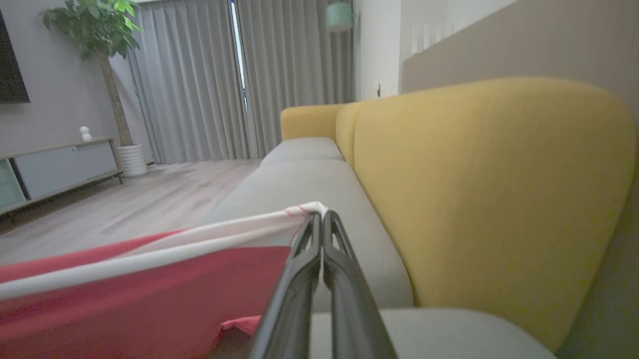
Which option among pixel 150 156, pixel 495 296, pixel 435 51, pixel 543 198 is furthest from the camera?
pixel 150 156

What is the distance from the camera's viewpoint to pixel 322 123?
258.5cm

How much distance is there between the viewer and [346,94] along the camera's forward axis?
11.049 ft

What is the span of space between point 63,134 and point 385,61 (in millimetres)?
3043

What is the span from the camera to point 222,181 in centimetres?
248.8

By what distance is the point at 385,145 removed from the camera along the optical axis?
0.751m

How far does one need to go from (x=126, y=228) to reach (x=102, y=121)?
2026 mm

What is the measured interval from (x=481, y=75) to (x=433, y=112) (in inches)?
18.74

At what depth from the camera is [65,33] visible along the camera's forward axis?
2269 millimetres

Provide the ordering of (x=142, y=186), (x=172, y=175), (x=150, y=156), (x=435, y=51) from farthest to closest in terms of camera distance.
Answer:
(x=150, y=156) > (x=172, y=175) > (x=142, y=186) > (x=435, y=51)

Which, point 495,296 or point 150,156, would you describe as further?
point 150,156

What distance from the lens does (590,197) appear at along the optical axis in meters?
0.359

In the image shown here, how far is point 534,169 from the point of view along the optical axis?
0.347m

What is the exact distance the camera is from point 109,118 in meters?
2.817

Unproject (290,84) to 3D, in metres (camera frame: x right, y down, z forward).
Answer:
(-0.392, -1.558, 3.308)

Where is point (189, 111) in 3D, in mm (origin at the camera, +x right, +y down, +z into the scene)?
(-1810, -1220, 3399)

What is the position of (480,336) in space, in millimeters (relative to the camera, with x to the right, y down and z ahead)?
(205, 176, 307)

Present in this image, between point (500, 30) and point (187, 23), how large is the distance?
3.684 meters

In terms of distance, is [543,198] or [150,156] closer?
[543,198]

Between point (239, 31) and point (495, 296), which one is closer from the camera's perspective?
point (495, 296)

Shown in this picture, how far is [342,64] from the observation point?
3.247 m

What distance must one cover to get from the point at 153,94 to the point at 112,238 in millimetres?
2726

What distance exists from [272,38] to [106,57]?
188.2 cm
